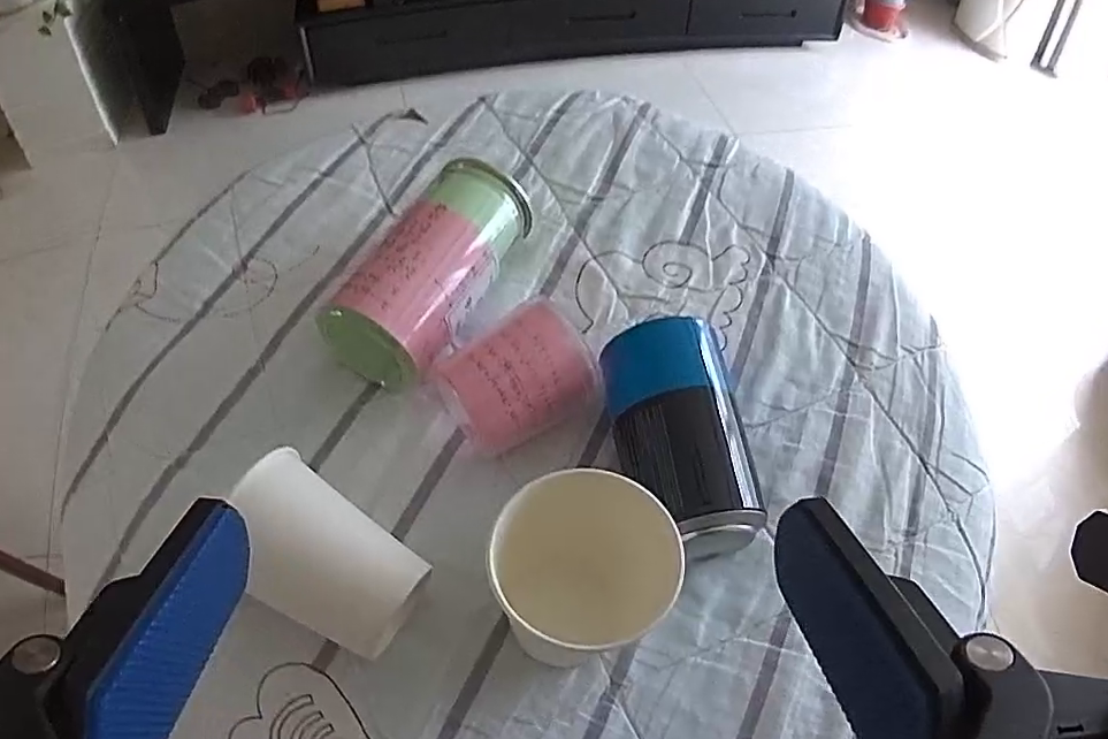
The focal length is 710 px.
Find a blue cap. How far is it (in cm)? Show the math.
Pixel: (666, 353)
Opposite edges: (603, 375), (718, 349)
Size in the image = sqrt((718 - 603)**2 + (375 - 349)**2) = 118 px
Actual size ~ 5.9 cm
Depth = focal length * actual size / size in the image = 710 * 5.9 / 118 = 35.5 cm
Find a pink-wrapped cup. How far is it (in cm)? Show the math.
Pixel: (525, 374)
Opposite edges: (456, 421), (579, 337)
Size in the image = sqrt((579 - 456)**2 + (421 - 337)**2) = 149 px
Actual size ~ 7.3 cm
Depth = focal length * actual size / size in the image = 710 * 7.3 / 149 = 34.8 cm
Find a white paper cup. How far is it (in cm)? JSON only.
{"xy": [582, 546], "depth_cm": 25.6}
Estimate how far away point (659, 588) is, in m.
0.24
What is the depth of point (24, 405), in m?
1.19
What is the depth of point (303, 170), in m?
0.51
